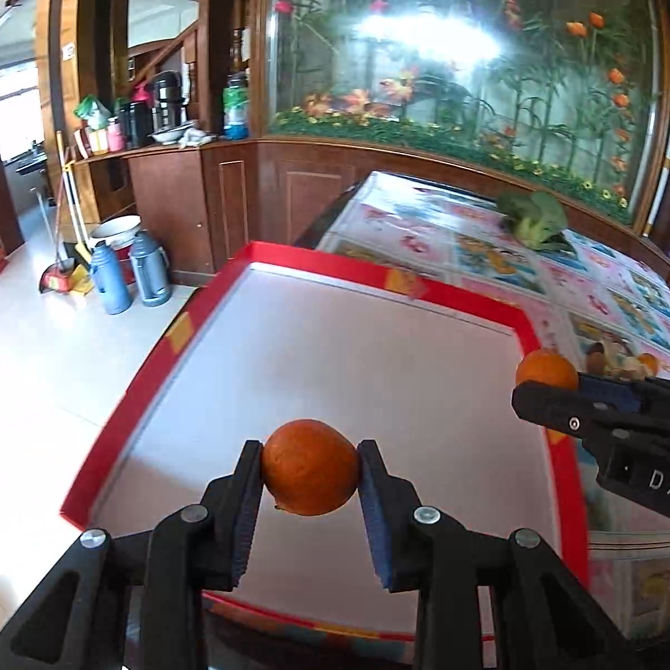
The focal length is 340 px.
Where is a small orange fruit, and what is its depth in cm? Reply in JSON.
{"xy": [310, 464], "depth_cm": 9.9}
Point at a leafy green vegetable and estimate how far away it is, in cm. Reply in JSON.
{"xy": [538, 218], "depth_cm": 40.5}
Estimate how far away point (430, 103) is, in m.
0.96
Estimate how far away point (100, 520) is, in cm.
13.5
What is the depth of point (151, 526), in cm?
13.9
